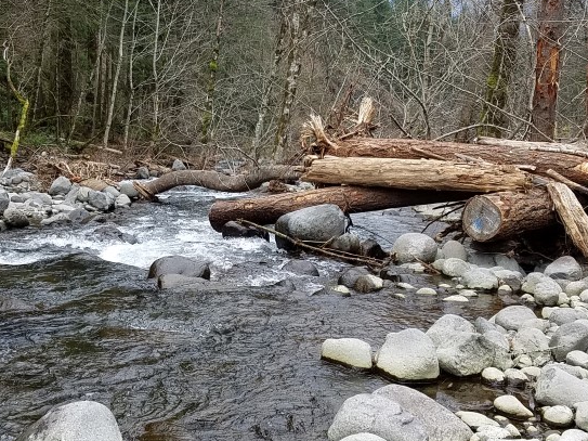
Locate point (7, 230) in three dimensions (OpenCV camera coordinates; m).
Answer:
(-4.00, 0.14, 8.94)

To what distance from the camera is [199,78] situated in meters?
19.6

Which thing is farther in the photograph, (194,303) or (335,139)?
(335,139)

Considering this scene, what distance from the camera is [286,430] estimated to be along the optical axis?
3818 mm

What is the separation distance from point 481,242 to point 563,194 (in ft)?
3.10

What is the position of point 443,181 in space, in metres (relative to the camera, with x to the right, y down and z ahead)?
(1.68, -0.44, 7.82)

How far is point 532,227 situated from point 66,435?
18.0 feet

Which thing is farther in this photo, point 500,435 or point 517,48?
point 517,48

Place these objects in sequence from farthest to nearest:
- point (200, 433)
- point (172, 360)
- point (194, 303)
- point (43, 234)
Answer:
1. point (43, 234)
2. point (194, 303)
3. point (172, 360)
4. point (200, 433)

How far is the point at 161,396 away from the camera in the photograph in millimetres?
4129

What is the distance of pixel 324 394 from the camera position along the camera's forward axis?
4.30 m

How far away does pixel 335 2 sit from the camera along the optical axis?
1581 centimetres

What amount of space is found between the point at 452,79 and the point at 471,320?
1023 cm

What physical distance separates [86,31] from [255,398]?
57.1ft

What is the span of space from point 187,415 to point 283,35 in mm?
12054

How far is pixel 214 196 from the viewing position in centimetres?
1251

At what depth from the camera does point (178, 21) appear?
64.0 ft

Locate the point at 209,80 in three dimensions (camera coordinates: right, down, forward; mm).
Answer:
(-2178, -3575, 16919)

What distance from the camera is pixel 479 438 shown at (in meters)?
3.72

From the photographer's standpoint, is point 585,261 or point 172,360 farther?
point 585,261

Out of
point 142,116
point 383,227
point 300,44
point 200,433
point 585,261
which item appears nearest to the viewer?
point 200,433

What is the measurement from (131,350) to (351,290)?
8.40 ft

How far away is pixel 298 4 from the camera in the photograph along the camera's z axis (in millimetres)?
13000
